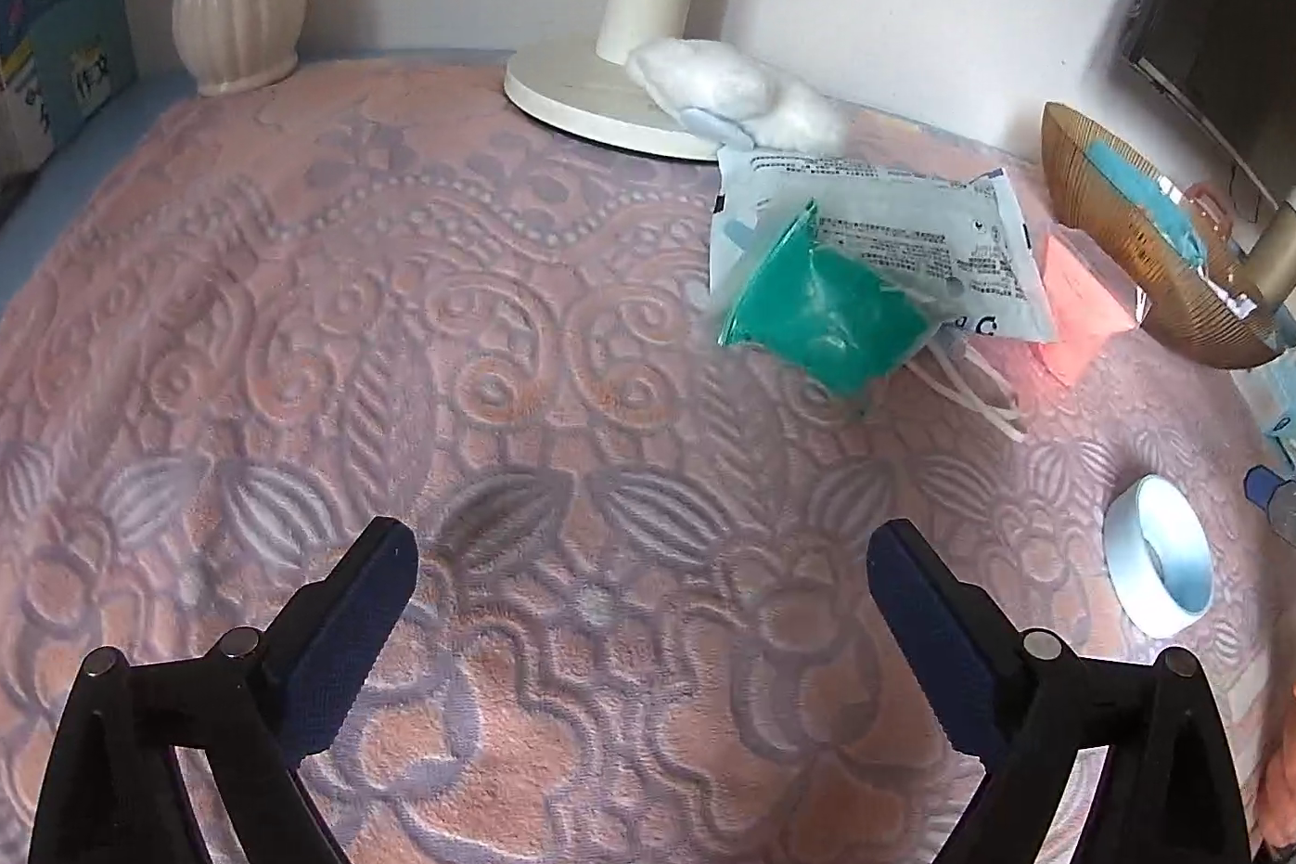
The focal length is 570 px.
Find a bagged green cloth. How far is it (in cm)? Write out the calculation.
Location: (810, 305)
Endpoints: (758, 265), (879, 375)
Size in pixels = sqrt((879 - 758)^2 + (375 - 265)^2) = 164 px
Real size: about 5.0 cm
Depth = focal length * real size / size in pixels = 570 * 5.0 / 164 = 17.4 cm
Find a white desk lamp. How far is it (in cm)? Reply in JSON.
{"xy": [573, 87], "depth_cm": 25.2}
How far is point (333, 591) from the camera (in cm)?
7.5
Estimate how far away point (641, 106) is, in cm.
25.0
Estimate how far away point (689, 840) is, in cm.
8.8
